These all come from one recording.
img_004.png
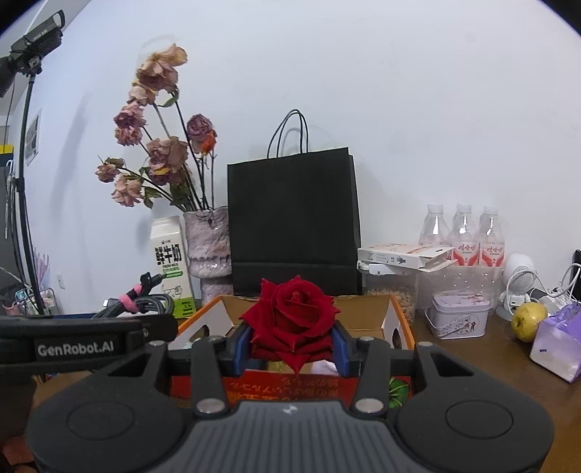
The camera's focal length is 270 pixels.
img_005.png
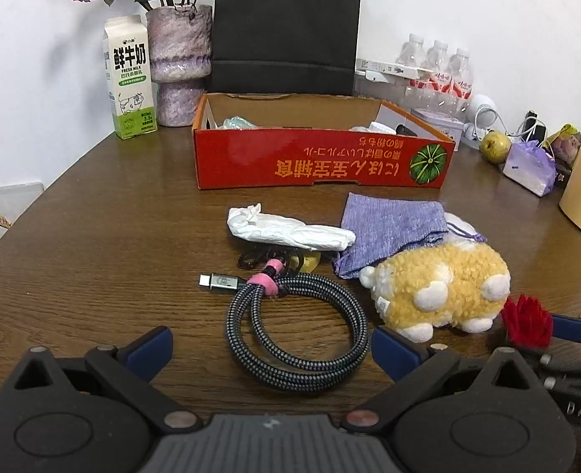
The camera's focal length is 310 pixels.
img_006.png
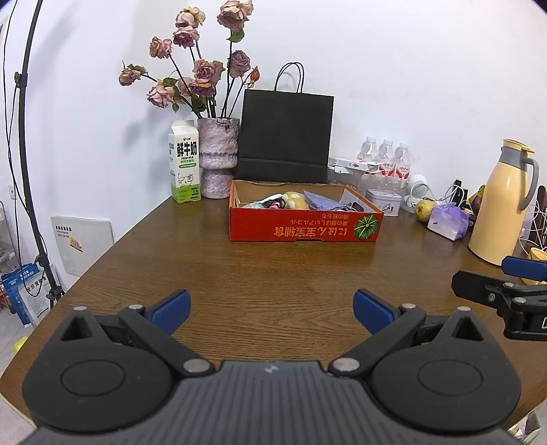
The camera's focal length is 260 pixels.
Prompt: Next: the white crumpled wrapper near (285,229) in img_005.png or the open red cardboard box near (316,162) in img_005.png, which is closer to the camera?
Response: The white crumpled wrapper is closest.

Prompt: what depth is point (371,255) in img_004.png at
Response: Close to 45.5cm.

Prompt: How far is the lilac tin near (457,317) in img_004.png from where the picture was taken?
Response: It's roughly 38.7cm from the lens.

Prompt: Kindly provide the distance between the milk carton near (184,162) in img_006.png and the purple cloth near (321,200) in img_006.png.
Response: That's roughly 38.5cm.

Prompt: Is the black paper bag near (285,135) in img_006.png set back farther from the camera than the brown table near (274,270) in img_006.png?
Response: yes

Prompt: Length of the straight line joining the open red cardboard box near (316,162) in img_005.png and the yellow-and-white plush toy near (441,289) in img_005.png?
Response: Straight line: 21.7cm.

